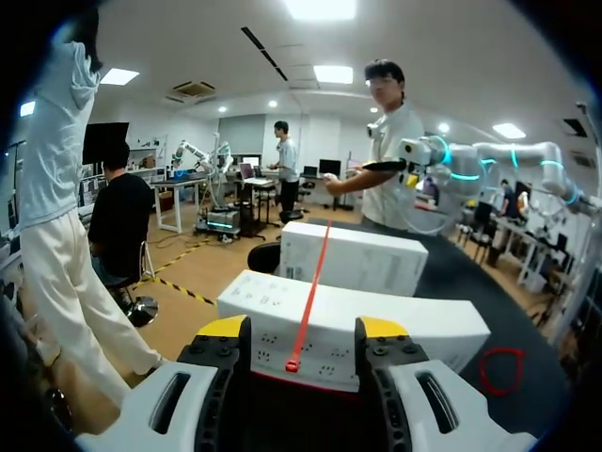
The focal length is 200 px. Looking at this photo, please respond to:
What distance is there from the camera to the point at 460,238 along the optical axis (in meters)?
2.677

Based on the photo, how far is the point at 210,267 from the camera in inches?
71.01

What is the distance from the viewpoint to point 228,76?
2447mm

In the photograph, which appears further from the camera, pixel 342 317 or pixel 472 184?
pixel 472 184

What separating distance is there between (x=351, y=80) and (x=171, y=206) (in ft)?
14.669

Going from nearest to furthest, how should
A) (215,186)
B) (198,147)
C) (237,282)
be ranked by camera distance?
(237,282), (215,186), (198,147)

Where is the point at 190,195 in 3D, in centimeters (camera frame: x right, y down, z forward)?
(-302.0, -98.7, 455.4)

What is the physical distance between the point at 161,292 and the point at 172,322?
0.403 metres

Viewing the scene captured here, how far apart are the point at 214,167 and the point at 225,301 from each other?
9.685 feet

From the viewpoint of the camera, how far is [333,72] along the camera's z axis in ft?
7.744

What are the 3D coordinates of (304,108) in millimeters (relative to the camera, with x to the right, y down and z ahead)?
(-28, -3079, 4259)

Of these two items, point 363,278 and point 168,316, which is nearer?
point 363,278

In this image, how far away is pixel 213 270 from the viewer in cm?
177.1

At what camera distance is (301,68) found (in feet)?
7.591

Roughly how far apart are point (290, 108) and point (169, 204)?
367.9 centimetres

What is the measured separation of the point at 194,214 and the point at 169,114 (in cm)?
278.0

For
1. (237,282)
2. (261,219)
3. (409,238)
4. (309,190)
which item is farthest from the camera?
(309,190)

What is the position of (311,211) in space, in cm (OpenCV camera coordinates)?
(13.7, -46.1, 425.5)

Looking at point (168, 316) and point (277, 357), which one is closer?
point (277, 357)

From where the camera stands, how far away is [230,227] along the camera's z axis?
2.478m

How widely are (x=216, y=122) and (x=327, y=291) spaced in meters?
6.671

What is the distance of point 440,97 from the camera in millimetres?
2223

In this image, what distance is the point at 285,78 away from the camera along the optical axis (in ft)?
8.889
